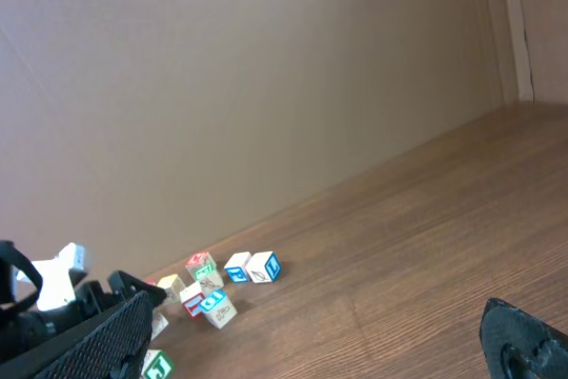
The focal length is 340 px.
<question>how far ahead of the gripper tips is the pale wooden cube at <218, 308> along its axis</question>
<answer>approx. 0.241 metres</answer>
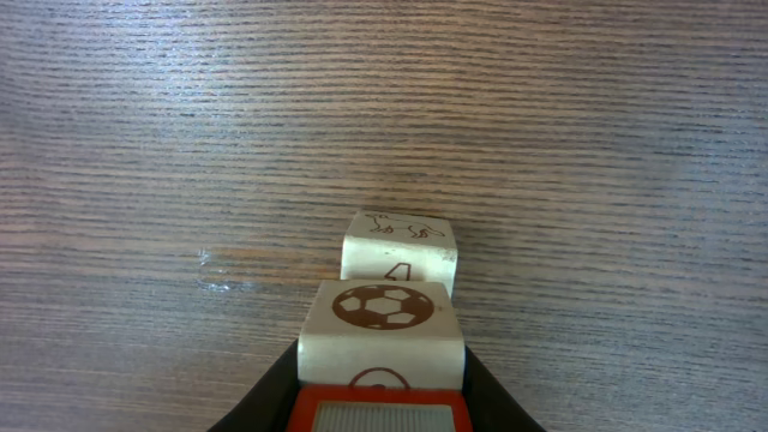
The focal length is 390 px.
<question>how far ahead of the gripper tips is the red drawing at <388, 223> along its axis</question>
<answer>approx. 0.032 metres</answer>
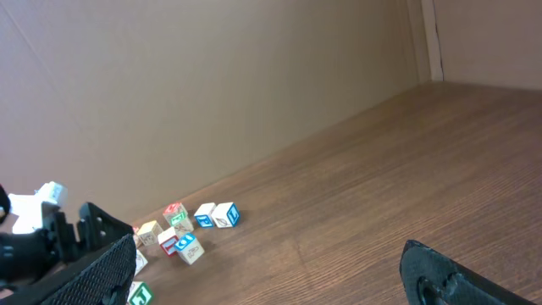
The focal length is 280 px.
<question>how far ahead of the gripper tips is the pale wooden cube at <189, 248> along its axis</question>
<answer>approx. 0.241 metres</answer>
